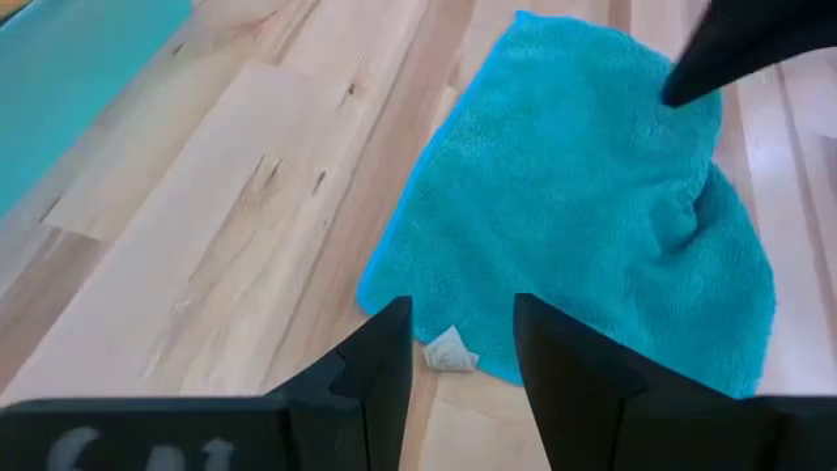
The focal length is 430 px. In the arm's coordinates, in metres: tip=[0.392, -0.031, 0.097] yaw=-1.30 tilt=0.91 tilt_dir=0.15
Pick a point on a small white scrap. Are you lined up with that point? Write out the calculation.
Small white scrap: pixel (450, 349)
Where the gripper would land, going straight down: (413, 393)
Gap right in the image ≈ 0.018 m
Gap up in the image ≈ 0.021 m
Image right, in the arm's axes = (cos(yaw), sin(yaw)) = (cos(-1.30), sin(-1.30)) = (0.267, -0.964)
Image up, in the arm's axes = (-sin(yaw), cos(yaw)) = (0.964, 0.267)
Move = gap right · image right + gap up · image up = 0.018 · (0.267, -0.964) + 0.021 · (0.964, 0.267) = (0.025, -0.012) m
Target = tip + move = (0.392, -0.031) + (0.025, -0.012) = (0.417, -0.043) m
Length of the move = √(0.025² + (-0.012)²) = 0.028 m
Lined up (within 0.02 m)? 0.028 ≥ 0.02, so no
